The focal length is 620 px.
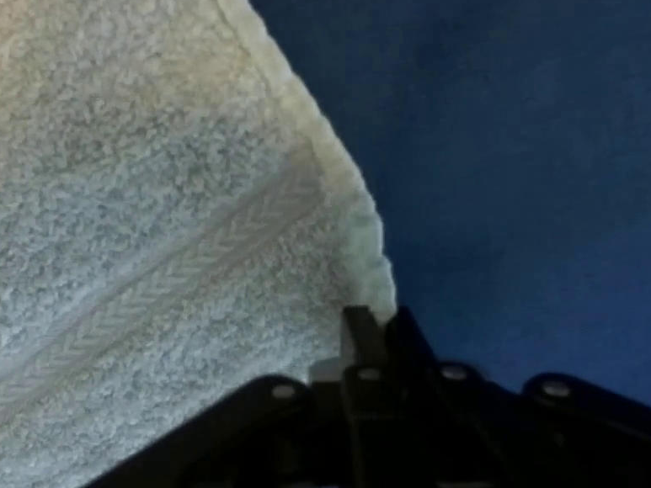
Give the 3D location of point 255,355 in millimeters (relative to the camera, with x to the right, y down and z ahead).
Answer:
(-22, 34, 188)

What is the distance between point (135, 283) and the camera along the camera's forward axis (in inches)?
6.94

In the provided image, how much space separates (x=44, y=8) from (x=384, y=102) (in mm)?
88

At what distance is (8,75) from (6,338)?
78 mm

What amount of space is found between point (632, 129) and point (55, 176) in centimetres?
15.4

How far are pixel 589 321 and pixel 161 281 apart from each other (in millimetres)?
129

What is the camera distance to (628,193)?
0.180m

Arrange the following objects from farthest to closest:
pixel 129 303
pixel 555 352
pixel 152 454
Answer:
pixel 555 352 → pixel 129 303 → pixel 152 454

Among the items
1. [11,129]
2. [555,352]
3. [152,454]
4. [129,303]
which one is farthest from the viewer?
[555,352]

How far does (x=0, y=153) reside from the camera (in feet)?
0.522

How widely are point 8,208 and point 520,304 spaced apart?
15.1cm

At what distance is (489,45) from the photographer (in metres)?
0.162

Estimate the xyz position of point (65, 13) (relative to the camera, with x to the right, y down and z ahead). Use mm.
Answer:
(-63, -56, 147)

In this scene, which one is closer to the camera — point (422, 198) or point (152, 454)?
point (152, 454)

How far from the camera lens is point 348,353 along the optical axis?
0.489 feet

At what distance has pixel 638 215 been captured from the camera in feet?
0.599

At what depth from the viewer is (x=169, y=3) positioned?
15.0 centimetres

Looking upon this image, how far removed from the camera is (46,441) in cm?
19.3

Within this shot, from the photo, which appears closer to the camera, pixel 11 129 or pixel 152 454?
pixel 152 454

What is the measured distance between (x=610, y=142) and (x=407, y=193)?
55mm

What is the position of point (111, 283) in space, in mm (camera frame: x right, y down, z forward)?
(-63, 12, 176)

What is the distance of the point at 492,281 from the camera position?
18.8 centimetres

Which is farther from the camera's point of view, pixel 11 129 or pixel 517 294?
pixel 517 294
